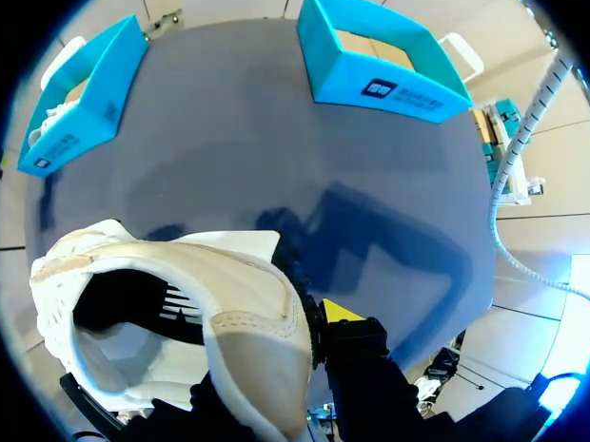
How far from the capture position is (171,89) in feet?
0.917

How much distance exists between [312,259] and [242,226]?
123 mm

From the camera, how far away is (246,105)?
0.308 metres

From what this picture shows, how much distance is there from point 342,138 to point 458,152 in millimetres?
397

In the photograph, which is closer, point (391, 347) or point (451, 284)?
point (391, 347)

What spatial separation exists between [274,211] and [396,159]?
0.885 ft

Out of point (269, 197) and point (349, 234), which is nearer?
point (269, 197)

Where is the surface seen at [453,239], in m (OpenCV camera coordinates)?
(0.401, 0.043, 0.391)

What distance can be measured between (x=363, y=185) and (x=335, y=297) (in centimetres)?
20.6

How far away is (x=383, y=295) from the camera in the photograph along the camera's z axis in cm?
34.3

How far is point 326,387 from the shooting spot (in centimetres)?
31.2

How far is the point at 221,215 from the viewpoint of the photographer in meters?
0.295

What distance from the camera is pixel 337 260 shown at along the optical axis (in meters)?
0.327

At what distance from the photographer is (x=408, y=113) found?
36.6 cm

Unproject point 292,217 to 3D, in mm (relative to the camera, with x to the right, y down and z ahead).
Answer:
(-4, -6, 316)

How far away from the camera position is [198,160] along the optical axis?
290mm

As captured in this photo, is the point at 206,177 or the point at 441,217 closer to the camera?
the point at 206,177
